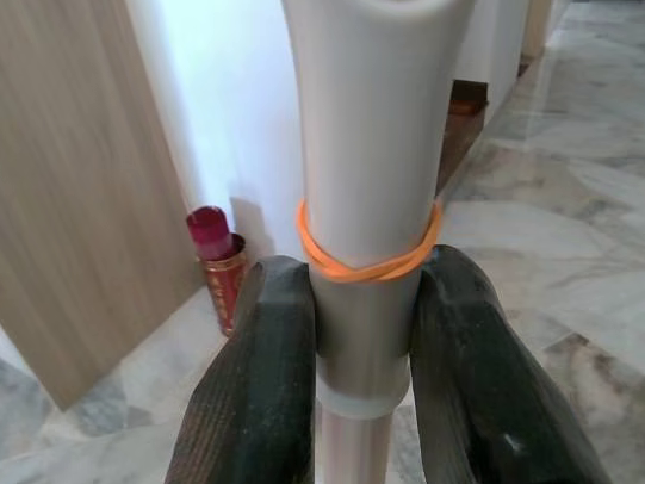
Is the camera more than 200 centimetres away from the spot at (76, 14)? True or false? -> false
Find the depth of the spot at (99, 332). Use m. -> 1.032 metres
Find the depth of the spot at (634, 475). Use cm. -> 82.9 centimetres
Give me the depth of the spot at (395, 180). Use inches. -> 2.6 inches
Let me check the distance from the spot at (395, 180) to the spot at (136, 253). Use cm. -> 108.3 centimetres
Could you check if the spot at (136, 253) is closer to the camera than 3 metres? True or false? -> true
